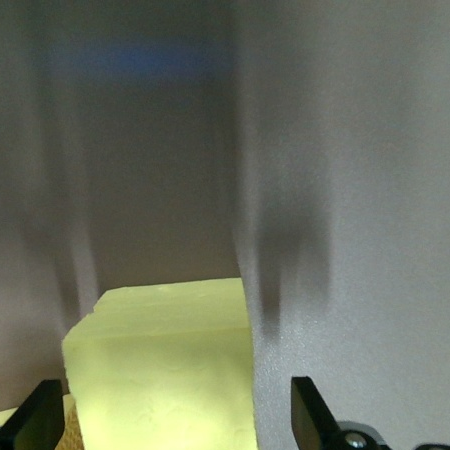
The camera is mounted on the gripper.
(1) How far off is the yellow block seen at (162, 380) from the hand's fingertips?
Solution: ~1.9 inches
